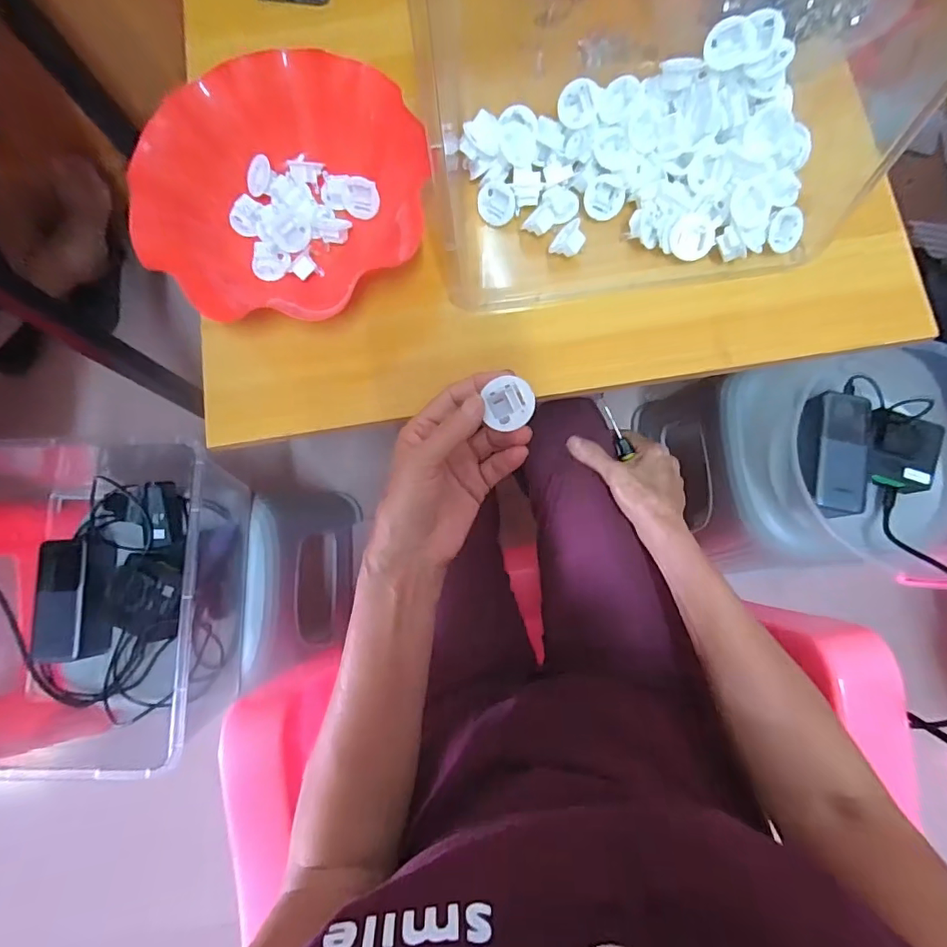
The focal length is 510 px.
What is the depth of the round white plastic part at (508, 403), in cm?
30.6
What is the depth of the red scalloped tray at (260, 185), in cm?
42.1
